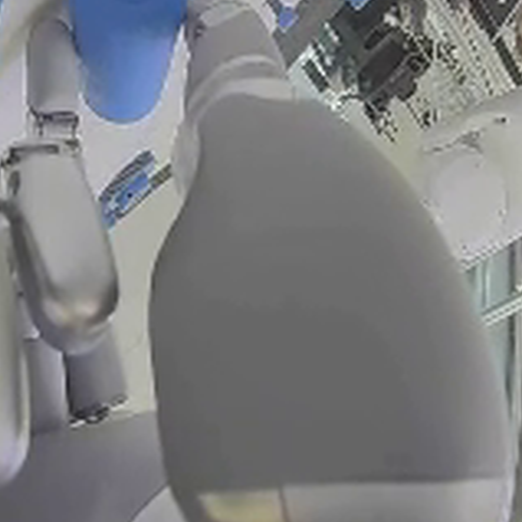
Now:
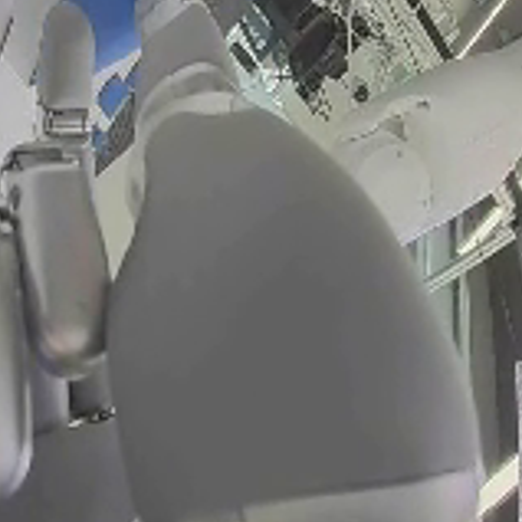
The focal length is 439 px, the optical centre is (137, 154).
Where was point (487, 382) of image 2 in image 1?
out of view
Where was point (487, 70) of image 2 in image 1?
out of view
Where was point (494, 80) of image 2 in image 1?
out of view
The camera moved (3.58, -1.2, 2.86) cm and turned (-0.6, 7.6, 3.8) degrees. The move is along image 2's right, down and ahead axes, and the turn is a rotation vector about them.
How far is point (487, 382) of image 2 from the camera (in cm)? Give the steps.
In image 1: out of view, so can't triangulate
Estimated depth: about 168.9 cm
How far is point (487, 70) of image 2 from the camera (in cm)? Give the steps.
In image 1: out of view, so can't triangulate
Estimated depth: about 30.7 cm
